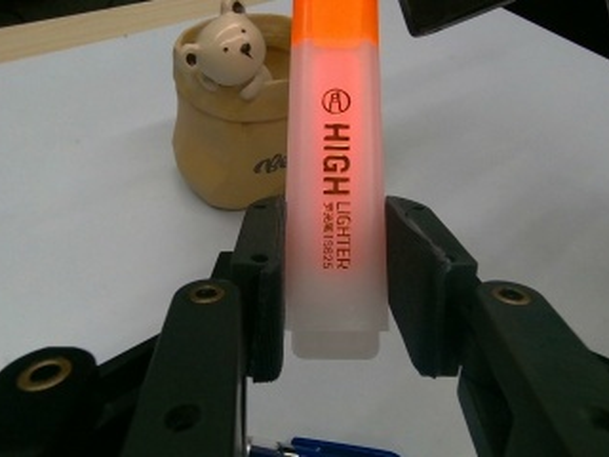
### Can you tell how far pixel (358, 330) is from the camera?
about 0.092 m

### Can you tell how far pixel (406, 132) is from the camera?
about 0.298 m

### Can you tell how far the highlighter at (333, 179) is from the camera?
about 0.094 m

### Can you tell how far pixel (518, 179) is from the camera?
about 0.278 m

